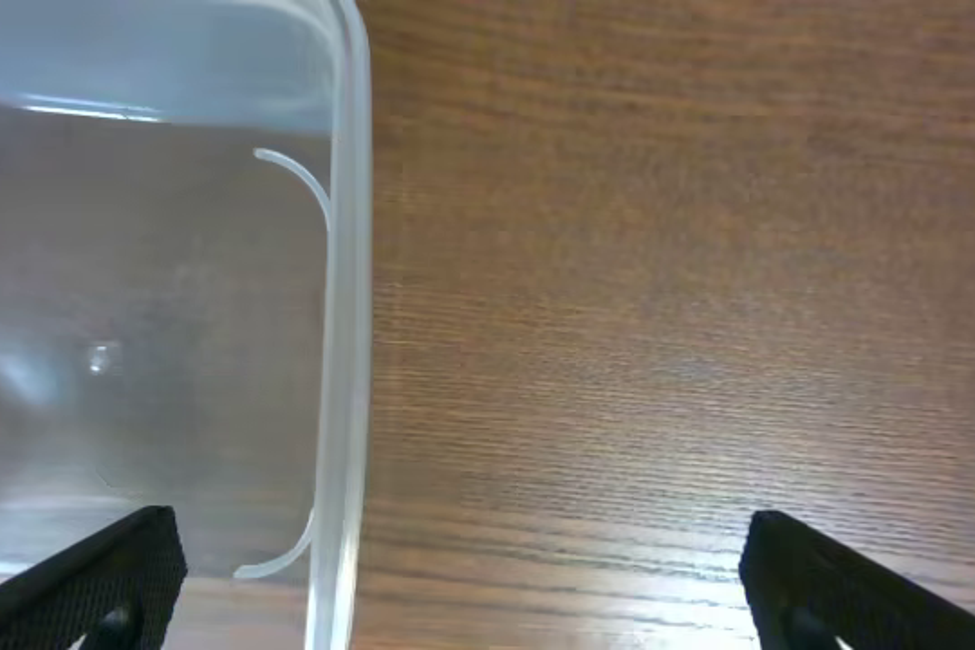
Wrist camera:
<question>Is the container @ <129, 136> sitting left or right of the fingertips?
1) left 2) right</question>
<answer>1</answer>
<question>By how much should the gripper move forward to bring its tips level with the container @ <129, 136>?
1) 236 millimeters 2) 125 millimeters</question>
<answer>2</answer>
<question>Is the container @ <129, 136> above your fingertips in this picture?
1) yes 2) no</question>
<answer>1</answer>
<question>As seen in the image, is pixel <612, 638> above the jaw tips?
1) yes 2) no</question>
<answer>2</answer>
